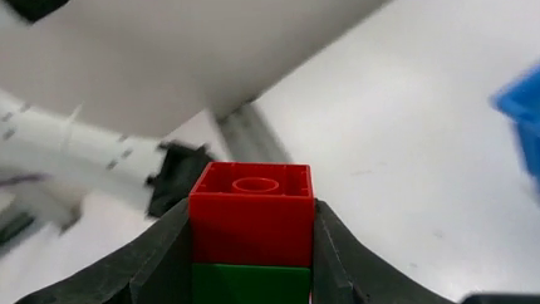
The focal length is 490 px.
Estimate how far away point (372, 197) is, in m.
0.54
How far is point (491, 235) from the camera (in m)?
0.45
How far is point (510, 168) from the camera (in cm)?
48.1
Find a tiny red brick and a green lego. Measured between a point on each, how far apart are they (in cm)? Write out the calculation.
Tiny red brick: pixel (251, 211), depth ≈ 12.6 cm
Green lego: pixel (234, 297), depth ≈ 12.9 cm
Offset in the image plane ≈ 2.3 cm
Depth offset = 12.9 − 12.6 = 0.3 cm
Total distance = √(offset in the image plane² + depth offset²) = √(2.3² + 0.3²) = 2.3 cm
